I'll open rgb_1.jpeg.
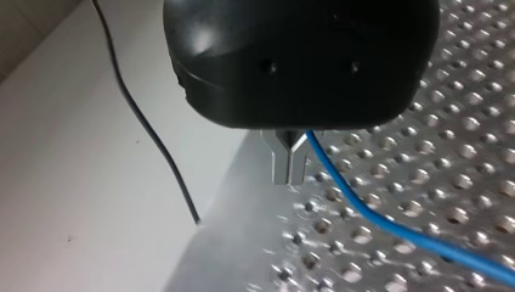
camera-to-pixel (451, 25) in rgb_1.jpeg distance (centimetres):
26
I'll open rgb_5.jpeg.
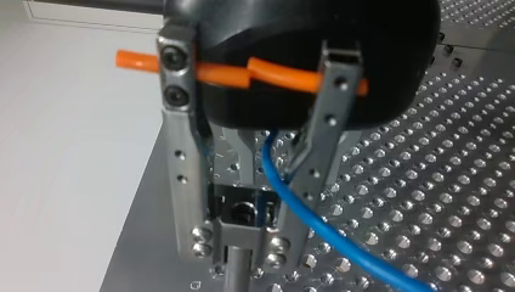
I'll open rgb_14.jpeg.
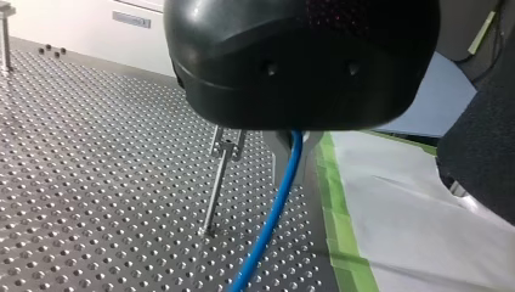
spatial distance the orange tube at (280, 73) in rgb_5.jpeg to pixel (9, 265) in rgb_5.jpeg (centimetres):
22
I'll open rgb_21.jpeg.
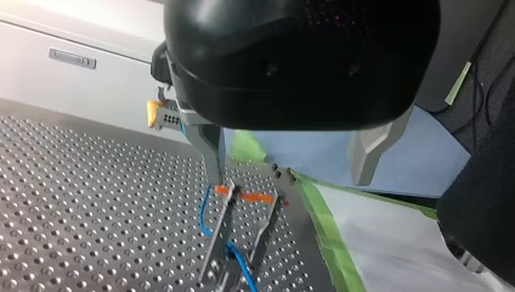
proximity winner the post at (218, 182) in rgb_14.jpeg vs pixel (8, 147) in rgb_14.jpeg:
post at (218, 182) in rgb_14.jpeg
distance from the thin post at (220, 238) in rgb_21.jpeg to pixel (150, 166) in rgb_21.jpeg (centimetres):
37
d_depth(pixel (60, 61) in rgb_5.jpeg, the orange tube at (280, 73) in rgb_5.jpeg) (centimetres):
30
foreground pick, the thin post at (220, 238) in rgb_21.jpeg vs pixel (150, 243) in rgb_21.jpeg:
thin post at (220, 238) in rgb_21.jpeg
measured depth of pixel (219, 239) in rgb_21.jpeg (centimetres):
20
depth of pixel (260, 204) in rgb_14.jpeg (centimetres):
50
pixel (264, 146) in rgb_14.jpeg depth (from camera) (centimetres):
65
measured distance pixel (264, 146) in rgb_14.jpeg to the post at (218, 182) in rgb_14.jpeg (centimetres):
26
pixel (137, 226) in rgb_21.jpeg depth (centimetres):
40
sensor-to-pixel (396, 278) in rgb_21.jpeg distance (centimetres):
49
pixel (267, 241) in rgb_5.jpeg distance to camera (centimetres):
9
